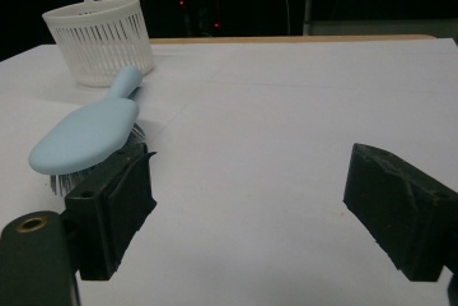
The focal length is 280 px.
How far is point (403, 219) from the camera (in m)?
0.07
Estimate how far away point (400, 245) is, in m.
0.07
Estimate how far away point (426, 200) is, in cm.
6.6
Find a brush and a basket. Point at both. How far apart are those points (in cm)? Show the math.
Brush: pixel (98, 129), depth ≈ 21.1 cm
Basket: pixel (96, 28), depth ≈ 33.0 cm
Gap across the image ≈ 14.3 cm
Depth gap = 33.0 - 21.1 = 11.9 cm
Distance = √(gap across the image² + depth gap²) = √(14.3² + 11.9²) = 18.6 cm
